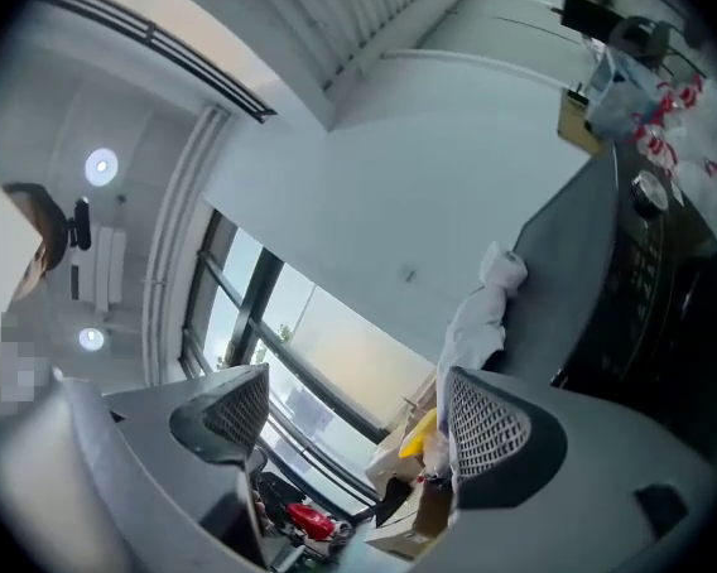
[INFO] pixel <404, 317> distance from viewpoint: 1.098m
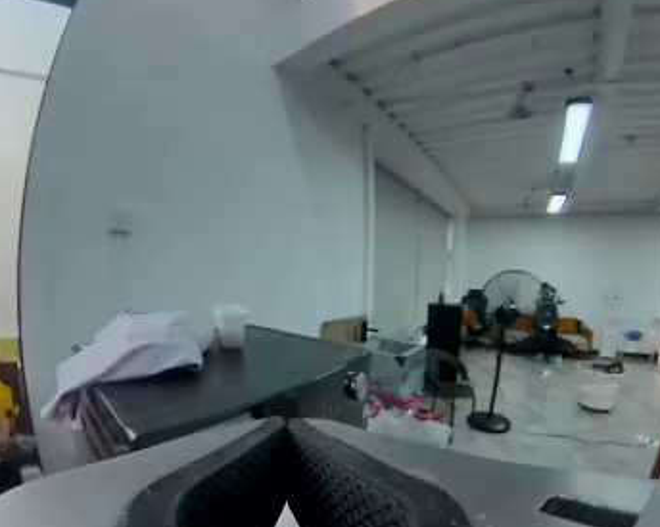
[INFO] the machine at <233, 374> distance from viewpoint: 0.502m
